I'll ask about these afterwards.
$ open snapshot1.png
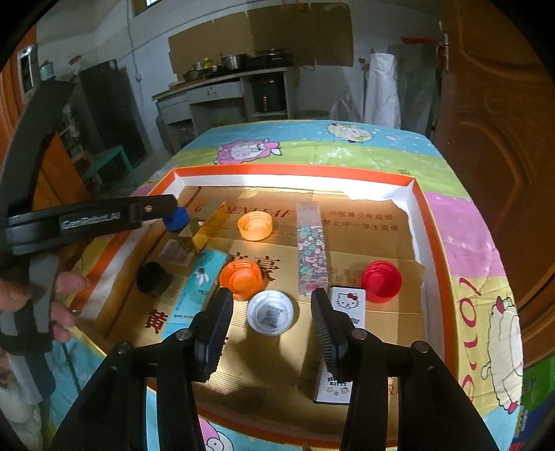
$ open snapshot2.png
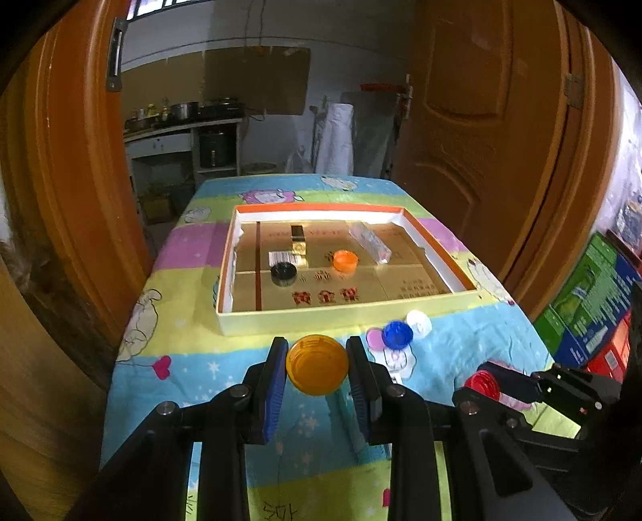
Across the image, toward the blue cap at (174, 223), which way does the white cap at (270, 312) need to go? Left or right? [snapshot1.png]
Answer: Left
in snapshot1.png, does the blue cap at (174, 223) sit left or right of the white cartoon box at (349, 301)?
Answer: Left
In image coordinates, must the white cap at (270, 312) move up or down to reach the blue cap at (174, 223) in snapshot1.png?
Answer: Up
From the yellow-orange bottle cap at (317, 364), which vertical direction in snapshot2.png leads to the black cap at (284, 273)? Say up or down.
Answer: Up
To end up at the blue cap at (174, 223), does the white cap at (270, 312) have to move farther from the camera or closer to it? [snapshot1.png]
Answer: Farther
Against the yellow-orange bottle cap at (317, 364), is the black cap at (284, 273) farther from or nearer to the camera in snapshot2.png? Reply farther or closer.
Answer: Farther
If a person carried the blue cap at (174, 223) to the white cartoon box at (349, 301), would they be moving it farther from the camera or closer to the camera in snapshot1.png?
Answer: Closer
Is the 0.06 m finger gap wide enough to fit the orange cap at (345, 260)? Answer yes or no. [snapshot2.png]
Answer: Yes
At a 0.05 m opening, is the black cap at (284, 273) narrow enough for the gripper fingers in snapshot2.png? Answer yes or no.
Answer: Yes
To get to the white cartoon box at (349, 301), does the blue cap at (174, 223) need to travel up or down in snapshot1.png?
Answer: Down
